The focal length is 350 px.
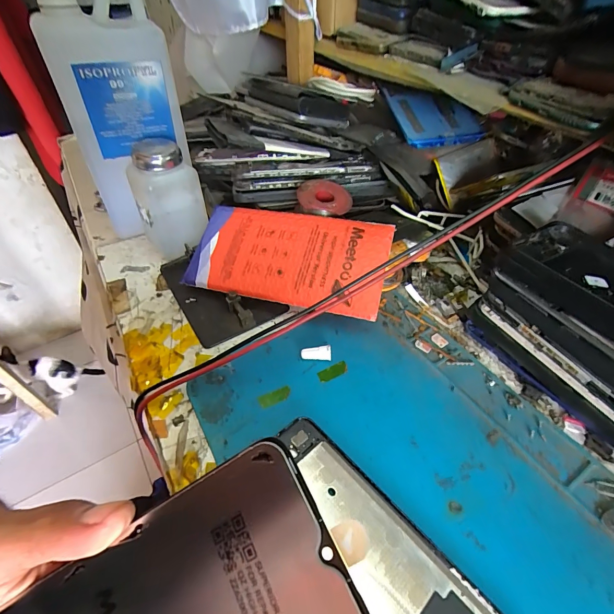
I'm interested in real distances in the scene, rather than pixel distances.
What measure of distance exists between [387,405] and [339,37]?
1.239 feet

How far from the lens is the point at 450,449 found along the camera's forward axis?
223 millimetres

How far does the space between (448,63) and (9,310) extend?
160.2cm

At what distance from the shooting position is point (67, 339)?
144.7 centimetres

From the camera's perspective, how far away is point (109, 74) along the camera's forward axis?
0.294 metres

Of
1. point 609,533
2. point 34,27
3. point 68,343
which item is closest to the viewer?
point 609,533

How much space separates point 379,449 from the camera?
22.1 cm

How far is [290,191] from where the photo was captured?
35.9 centimetres

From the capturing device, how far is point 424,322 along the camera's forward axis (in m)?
0.297

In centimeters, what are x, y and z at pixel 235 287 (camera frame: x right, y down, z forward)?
(-6.1, -1.7, 30.1)

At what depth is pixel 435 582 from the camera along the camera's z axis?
17.2 centimetres

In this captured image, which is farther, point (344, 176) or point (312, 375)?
point (344, 176)

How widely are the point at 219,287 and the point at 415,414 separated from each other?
187 mm

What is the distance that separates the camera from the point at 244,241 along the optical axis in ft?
1.028

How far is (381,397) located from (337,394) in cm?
3.1

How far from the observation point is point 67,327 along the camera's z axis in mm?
1430

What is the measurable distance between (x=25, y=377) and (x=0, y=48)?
937mm

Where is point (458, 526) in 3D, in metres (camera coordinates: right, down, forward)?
(0.083, 0.120, 0.192)

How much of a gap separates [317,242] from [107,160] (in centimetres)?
21.3

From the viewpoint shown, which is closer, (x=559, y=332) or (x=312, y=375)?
(x=559, y=332)

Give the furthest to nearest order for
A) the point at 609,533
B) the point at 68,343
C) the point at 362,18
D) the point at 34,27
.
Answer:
the point at 68,343, the point at 362,18, the point at 34,27, the point at 609,533

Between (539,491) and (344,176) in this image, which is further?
(344,176)

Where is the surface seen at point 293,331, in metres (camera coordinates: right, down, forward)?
(-0.011, 0.019, 0.282)
